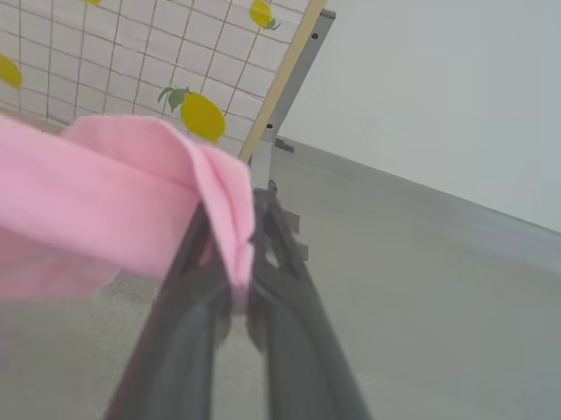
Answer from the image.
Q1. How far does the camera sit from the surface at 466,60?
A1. 0.855 m

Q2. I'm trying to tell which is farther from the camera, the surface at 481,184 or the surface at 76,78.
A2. The surface at 481,184

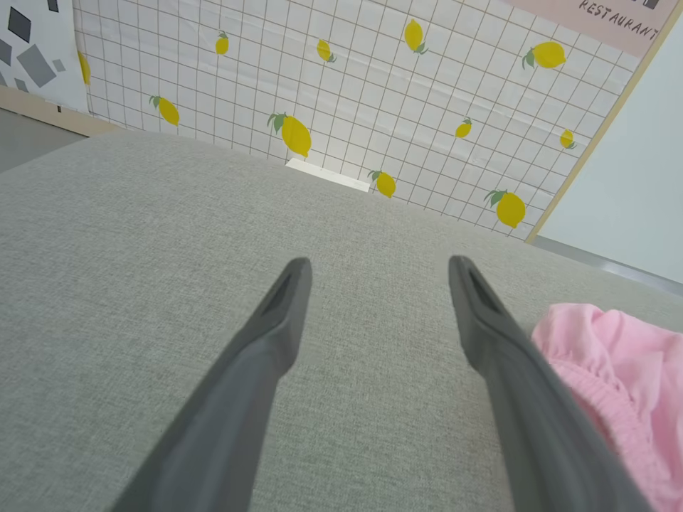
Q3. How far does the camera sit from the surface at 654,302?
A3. 0.369 m

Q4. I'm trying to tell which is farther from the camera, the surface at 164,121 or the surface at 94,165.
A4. The surface at 164,121

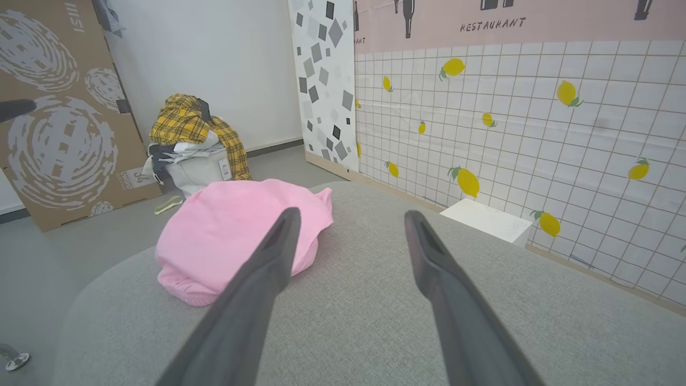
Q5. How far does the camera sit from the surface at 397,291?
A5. 0.279 m

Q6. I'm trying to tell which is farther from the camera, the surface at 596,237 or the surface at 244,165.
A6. The surface at 244,165

